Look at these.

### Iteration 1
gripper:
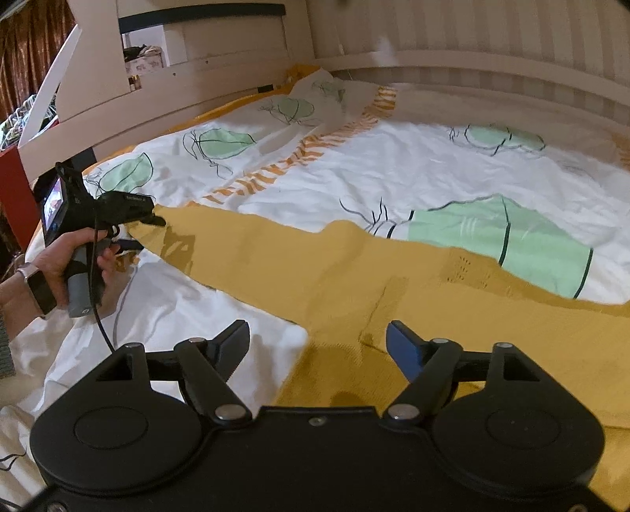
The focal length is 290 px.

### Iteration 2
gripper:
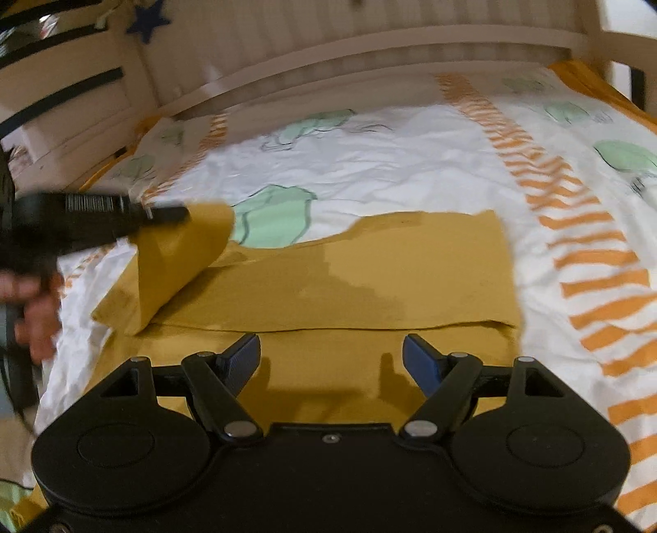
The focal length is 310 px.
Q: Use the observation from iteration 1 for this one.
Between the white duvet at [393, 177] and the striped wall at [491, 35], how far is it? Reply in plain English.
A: The segment joining the striped wall at [491, 35] and the white duvet at [393, 177] has a length of 80.9 centimeters.
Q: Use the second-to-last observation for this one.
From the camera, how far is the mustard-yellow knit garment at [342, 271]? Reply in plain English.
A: The depth of the mustard-yellow knit garment at [342, 271] is 26.0 centimeters.
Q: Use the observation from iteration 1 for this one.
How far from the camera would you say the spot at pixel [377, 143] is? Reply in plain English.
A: Measured from the camera, the spot at pixel [377, 143] is 58.4 centimeters away.
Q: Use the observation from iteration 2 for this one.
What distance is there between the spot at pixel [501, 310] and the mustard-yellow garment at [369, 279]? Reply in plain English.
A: Straight-line distance, the spot at pixel [501, 310] to the mustard-yellow garment at [369, 279]: 10.6 centimeters.
